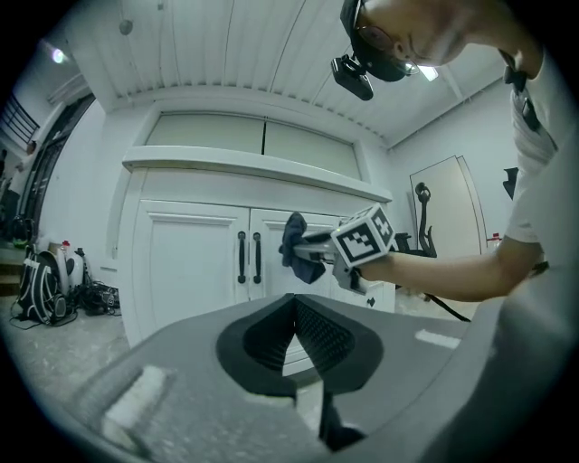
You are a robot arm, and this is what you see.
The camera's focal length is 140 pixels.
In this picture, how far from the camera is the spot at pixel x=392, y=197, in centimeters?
Roughly 55.5 centimeters from the viewpoint.
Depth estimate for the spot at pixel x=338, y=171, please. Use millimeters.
Maybe 2080 millimeters.
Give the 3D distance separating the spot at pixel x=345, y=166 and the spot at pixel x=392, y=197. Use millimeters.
Estimated: 1911 millimeters.
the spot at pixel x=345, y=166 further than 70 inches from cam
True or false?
True
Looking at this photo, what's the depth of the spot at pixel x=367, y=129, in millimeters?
The spot at pixel x=367, y=129 sits about 2258 millimeters away.
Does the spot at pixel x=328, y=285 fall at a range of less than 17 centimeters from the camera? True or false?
False
